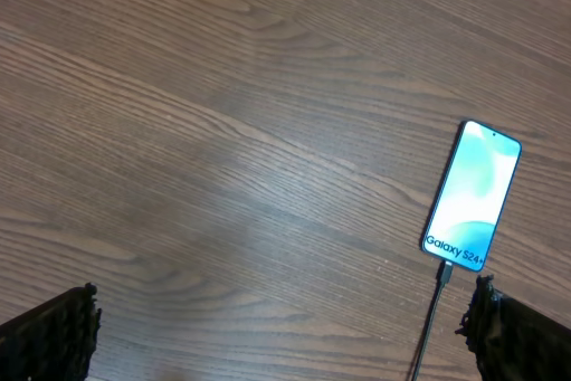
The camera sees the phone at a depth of 39.8 centimeters.
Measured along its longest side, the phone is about 15.5 centimeters.
